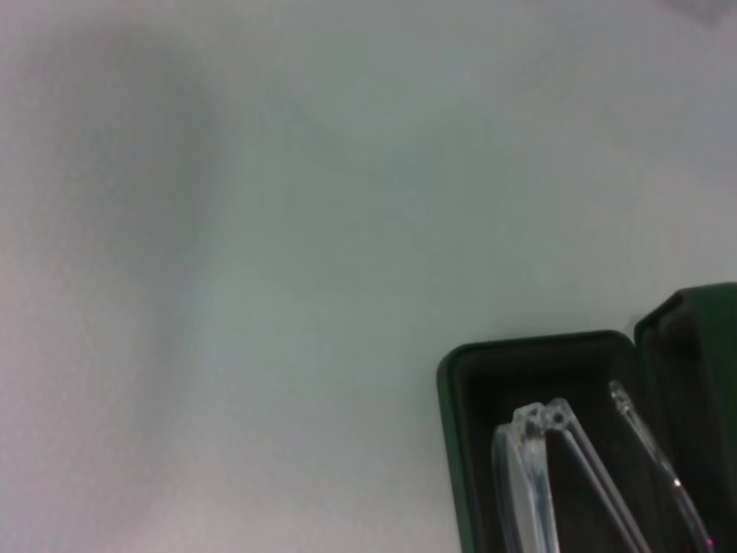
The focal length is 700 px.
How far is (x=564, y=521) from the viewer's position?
22.9cm

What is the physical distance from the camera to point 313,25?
0.271 meters

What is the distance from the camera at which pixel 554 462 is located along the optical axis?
0.233 meters

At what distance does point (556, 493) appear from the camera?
0.759ft

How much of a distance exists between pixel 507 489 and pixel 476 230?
0.092m

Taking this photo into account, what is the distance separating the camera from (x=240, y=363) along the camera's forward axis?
0.769ft

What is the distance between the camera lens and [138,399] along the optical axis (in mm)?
226

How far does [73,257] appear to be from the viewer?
0.769 ft

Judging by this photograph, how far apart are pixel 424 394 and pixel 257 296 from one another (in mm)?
67

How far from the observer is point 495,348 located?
23.5 centimetres

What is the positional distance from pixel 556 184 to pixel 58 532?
0.685 feet

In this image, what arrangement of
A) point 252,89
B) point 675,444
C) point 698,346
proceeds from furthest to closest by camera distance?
1. point 252,89
2. point 675,444
3. point 698,346

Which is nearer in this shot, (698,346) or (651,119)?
(698,346)

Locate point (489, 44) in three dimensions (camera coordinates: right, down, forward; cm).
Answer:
(4.6, -9.5, 28.1)

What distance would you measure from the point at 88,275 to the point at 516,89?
6.87 inches

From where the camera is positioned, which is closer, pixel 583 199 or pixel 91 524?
pixel 91 524

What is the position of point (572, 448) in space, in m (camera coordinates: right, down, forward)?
(0.066, 0.056, 0.234)
